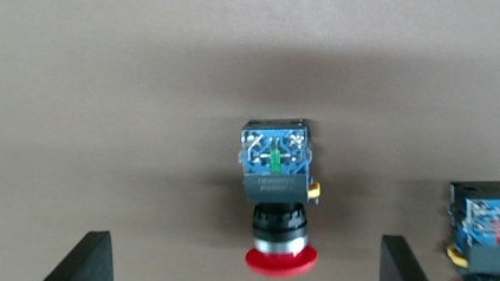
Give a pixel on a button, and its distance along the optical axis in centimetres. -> (x=279, y=203), 23.6 cm
